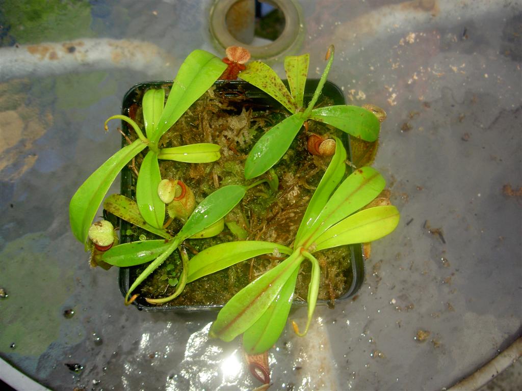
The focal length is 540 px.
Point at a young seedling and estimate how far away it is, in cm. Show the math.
Pixel: (310, 238)
Edge pixels: (210, 335), (379, 174)
Apparent size = sqrt((379 - 210)^2 + (335 - 174)^2) = 233 px
Actual size ≈ 9.0 cm
Depth = focal length * actual size / apparent size = 540 * 9.0 / 233 = 20.9 cm
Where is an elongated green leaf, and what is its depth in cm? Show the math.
Pixel: (323, 189)
Edge pixels: (295, 247), (343, 146)
Apparent size = sqrt((343 - 295)^2 + (247 - 146)^2) = 112 px
Actual size ≈ 4.4 cm
Depth = focal length * actual size / apparent size = 540 * 4.4 / 112 = 21.2 cm
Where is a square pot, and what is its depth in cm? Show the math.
Pixel: (236, 105)
Edge pixels: (215, 307), (248, 84)
Apparent size = sqrt((248 - 215)^2 + (307 - 84)^2) = 225 px
Actual size ≈ 9.8 cm
Depth = focal length * actual size / apparent size = 540 * 9.8 / 225 = 23.5 cm
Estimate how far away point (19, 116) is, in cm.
28.4
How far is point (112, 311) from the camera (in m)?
0.266
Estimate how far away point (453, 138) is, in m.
0.291
